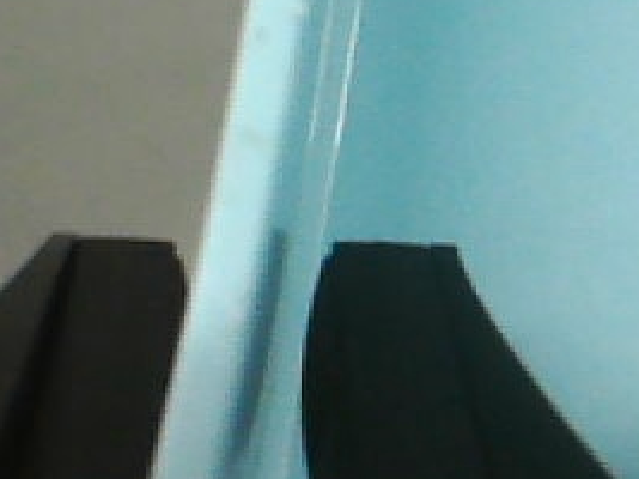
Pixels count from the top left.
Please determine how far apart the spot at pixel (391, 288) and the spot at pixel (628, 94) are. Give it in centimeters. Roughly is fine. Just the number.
10
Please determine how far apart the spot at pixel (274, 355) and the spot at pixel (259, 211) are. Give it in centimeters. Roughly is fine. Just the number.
4
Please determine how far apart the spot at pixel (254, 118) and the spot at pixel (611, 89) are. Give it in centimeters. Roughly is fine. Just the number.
10
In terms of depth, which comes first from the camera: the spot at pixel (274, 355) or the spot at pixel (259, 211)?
spot at pixel (259, 211)
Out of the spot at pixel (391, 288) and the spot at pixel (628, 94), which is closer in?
spot at pixel (391, 288)
